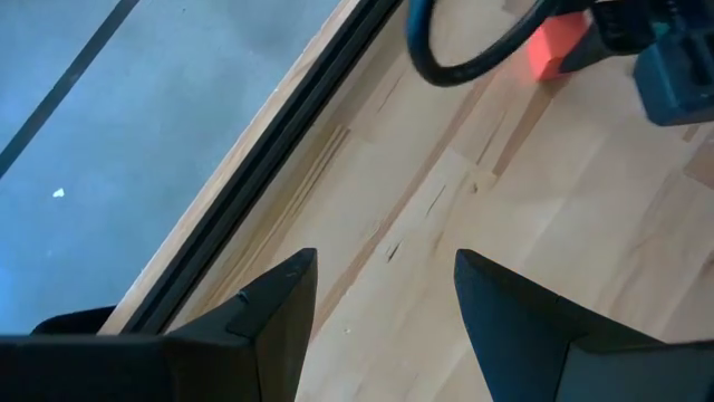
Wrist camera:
**What forward distance along the gripper's pointing direction separates the fingertips from the cube seen at (x=555, y=45) in cm? Digits only.**
16.4

**wrist view, how much up or down to line the jaws with the cube seen at (x=555, y=45) in cm? Digits only. Count up as positive.**
7.4

**Is the cube seen at (x=555, y=45) left or right of the robot hand?**
right

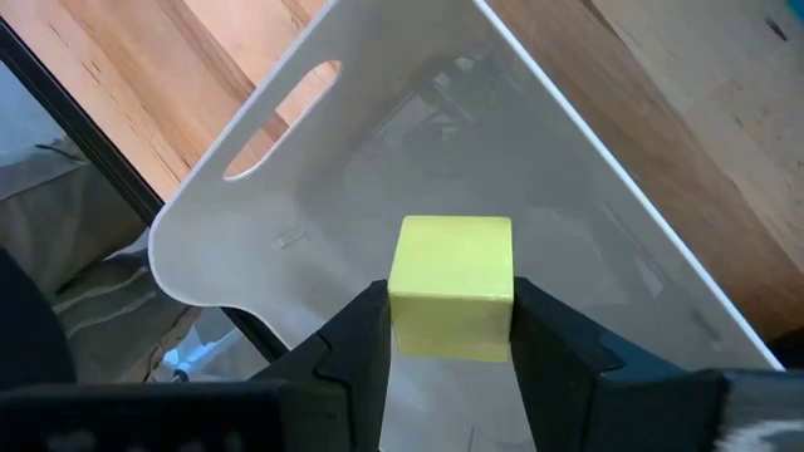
**What forward distance along the gripper's pointing direction separates the fingertips from the white bin seen at (x=313, y=138) in cm? Digits only.**
11.2

**wrist view, how much up or down to line the jaws with the yellow-green cube seen at (x=452, y=288) in cm? Digits only. Positive means up.**
0.8

**Is the white bin seen at (x=313, y=138) left or right of the robot hand?**
left

